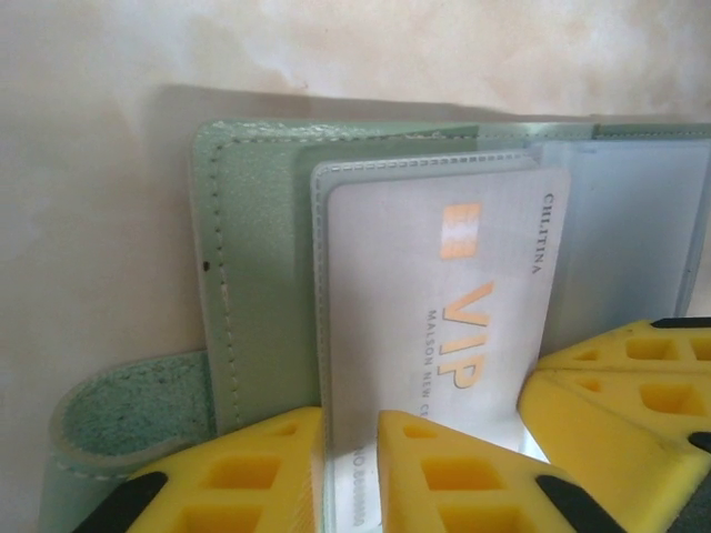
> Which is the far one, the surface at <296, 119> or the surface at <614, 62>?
The surface at <614, 62>
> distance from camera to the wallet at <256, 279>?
7.7 cm
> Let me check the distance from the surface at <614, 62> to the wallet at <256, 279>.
10.9 cm
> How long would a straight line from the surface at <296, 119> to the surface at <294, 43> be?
1.3 cm
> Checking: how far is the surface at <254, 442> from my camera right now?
7.3 cm
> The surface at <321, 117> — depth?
8.1 cm
